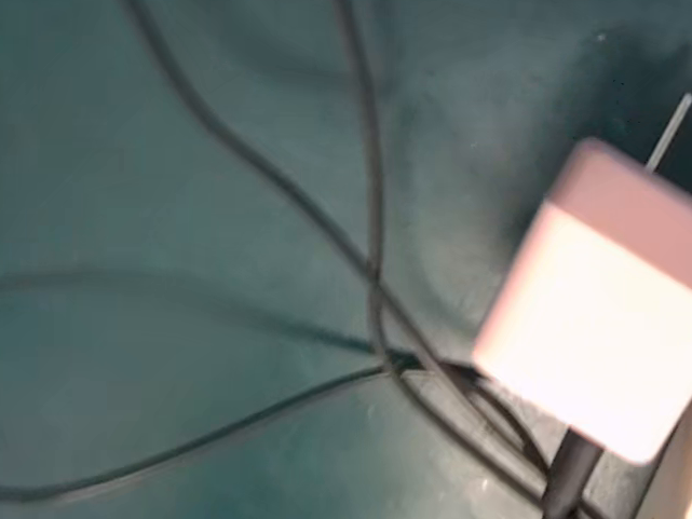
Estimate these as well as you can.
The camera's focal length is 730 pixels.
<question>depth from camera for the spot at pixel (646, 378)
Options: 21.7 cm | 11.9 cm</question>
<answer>11.9 cm</answer>
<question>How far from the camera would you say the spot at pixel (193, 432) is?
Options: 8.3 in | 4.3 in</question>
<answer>8.3 in</answer>
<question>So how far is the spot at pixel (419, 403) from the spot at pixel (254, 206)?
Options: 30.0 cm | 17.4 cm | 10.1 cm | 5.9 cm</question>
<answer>5.9 cm</answer>
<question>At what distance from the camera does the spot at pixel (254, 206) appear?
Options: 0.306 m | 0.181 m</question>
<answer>0.181 m</answer>
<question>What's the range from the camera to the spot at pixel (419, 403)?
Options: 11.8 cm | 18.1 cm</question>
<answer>18.1 cm</answer>
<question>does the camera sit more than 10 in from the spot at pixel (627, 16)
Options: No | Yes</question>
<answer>No</answer>
